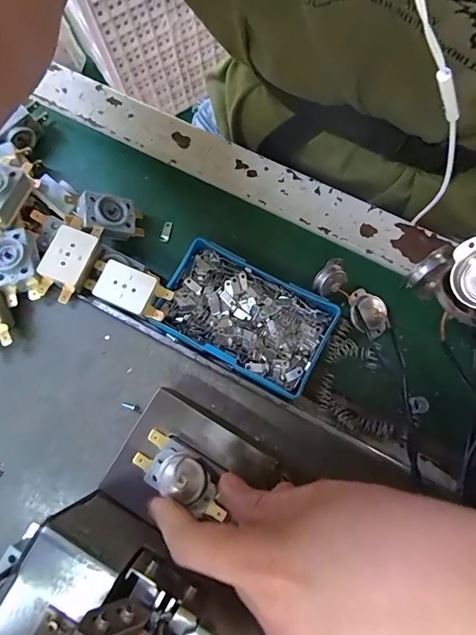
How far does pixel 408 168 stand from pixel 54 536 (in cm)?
32.8

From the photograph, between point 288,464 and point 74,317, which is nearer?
point 288,464

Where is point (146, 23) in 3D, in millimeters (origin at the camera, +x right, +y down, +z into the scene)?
(-192, -615, 860)

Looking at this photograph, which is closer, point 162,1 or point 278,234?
point 278,234

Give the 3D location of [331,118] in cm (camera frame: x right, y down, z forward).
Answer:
(7.2, -15.4, 31.9)

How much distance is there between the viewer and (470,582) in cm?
13.2

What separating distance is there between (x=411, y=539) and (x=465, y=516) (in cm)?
2.1

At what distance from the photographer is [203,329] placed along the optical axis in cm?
29.4

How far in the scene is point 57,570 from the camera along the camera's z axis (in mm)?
174

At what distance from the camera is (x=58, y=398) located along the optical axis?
0.267 metres

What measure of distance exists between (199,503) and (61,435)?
0.105 metres

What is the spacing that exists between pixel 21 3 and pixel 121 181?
0.135 m

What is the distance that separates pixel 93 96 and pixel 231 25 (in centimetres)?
12.8

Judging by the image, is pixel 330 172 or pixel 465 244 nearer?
pixel 465 244

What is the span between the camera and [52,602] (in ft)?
0.563

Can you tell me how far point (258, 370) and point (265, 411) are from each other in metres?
0.030

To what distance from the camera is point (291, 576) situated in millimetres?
151

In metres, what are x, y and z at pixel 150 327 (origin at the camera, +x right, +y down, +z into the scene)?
(-0.061, 0.007, 0.286)

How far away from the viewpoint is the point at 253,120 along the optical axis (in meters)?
0.357

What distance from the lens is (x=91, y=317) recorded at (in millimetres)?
277

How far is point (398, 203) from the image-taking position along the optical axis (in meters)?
0.334

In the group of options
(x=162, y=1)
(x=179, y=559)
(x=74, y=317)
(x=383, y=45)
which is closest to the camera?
(x=179, y=559)

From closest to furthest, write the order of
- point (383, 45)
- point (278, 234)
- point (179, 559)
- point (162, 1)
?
1. point (179, 559)
2. point (383, 45)
3. point (278, 234)
4. point (162, 1)
